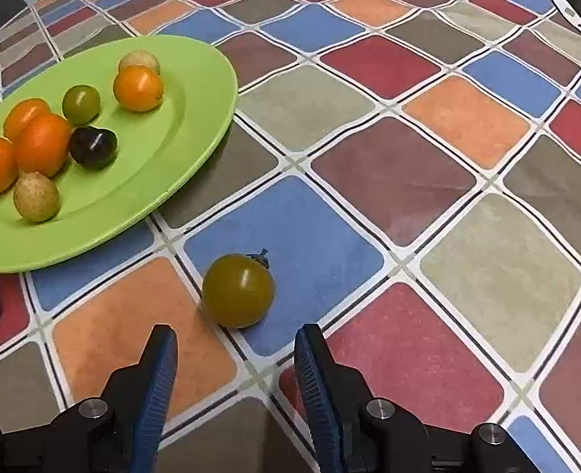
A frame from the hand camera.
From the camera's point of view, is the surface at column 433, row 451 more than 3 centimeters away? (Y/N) Y
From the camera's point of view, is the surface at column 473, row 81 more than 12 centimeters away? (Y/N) Y
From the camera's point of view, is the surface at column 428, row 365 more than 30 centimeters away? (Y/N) N
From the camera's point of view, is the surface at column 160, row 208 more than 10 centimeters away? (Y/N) Y
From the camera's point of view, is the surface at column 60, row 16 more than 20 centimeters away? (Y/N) Y
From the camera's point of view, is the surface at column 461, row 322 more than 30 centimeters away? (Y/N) N
